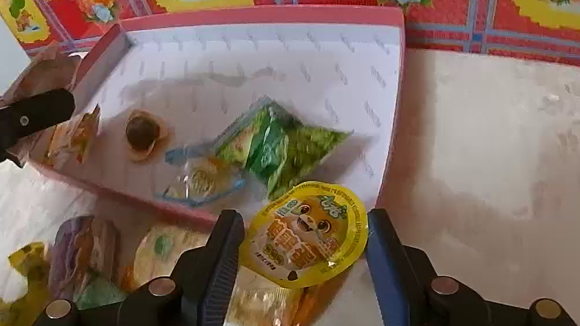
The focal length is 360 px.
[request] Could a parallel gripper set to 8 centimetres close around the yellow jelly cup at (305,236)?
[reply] Yes.
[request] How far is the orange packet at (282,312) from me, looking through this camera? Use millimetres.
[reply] 142 millimetres.
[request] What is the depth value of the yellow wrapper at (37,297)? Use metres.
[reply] 0.161 metres.
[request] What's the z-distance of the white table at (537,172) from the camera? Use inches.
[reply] 6.9 inches.
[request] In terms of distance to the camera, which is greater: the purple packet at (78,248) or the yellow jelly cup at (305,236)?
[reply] The purple packet.
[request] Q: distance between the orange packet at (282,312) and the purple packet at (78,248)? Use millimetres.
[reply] 133 millimetres.
